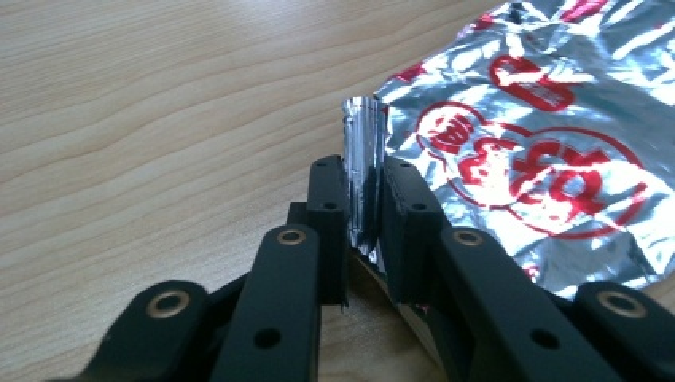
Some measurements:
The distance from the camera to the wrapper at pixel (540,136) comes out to 114 millimeters.
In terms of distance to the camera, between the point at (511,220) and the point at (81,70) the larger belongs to the point at (81,70).
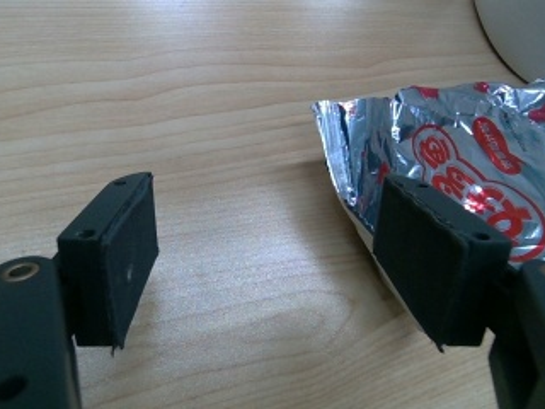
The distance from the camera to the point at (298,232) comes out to 148 millimeters.
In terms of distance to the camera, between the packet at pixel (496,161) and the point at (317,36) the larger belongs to the point at (317,36).
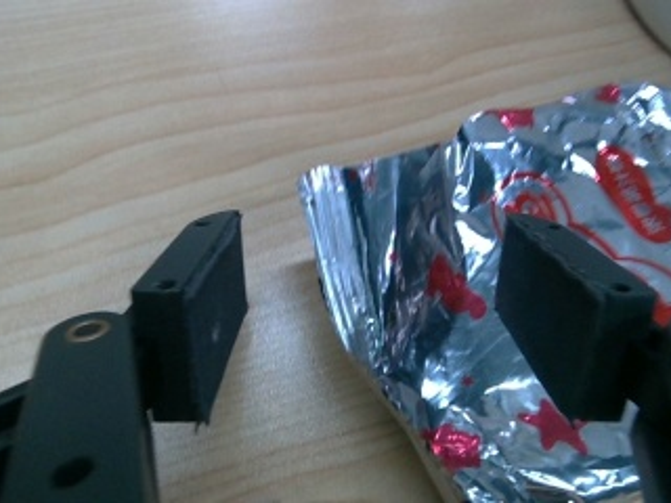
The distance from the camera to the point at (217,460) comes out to 101 millimeters.
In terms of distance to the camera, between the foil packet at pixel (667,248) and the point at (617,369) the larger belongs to the foil packet at pixel (667,248).
